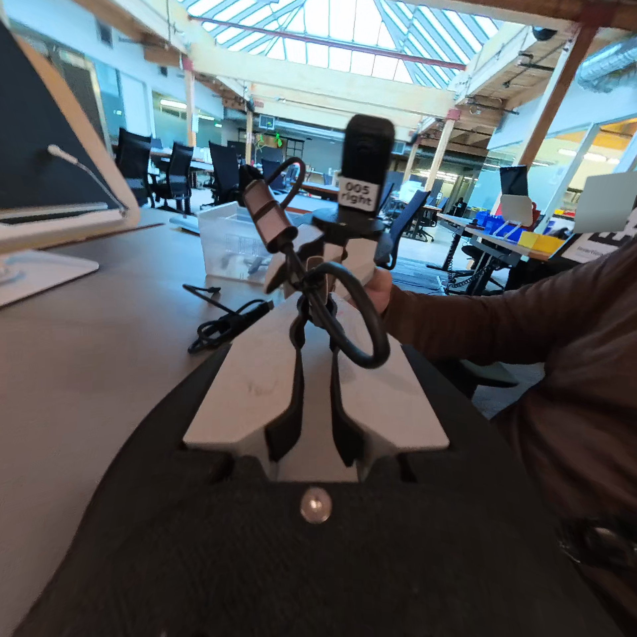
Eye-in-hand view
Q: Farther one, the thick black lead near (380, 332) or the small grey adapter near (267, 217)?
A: The small grey adapter
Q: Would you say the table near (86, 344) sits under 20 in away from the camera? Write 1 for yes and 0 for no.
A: 1
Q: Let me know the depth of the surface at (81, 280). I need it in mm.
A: 378 mm
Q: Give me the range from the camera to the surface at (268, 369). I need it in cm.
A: 8.4 cm
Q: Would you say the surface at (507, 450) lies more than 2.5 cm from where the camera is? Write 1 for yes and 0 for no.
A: 1
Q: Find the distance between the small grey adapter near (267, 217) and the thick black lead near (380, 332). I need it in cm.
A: 7.8 cm
